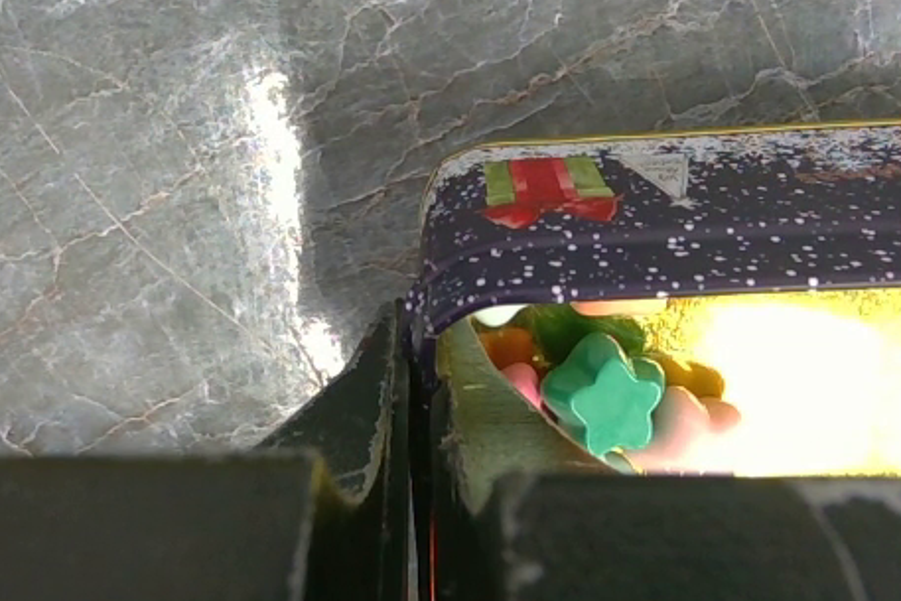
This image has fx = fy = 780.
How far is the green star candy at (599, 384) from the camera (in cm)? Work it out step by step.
Actual span ≈ 2.4 cm
Opposite edges: (570, 355), (652, 437)
Span in the image = √((652 − 570)² + (437 − 355)²) = 116 px
Depth = focal length × actual span / span in the image = 780 × 2.4 / 116 = 16.1 cm
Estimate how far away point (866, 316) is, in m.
0.171
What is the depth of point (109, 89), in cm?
15.9
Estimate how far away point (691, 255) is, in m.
0.102
